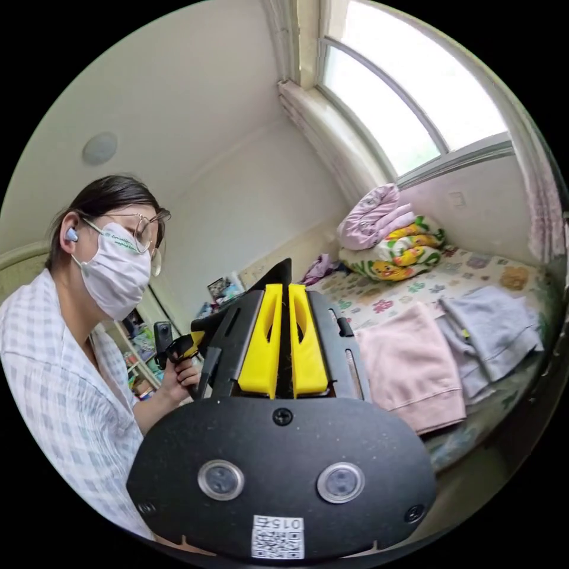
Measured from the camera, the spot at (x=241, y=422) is 43 millimetres away.
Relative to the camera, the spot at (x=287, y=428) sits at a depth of 42 millimetres.
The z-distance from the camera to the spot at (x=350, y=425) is 41 millimetres.
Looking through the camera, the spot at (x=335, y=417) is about 44 millimetres away.
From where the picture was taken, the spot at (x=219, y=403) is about 47 millimetres away.
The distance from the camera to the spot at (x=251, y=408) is 47 millimetres.
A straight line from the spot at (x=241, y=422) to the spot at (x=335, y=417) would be 30 millimetres long.
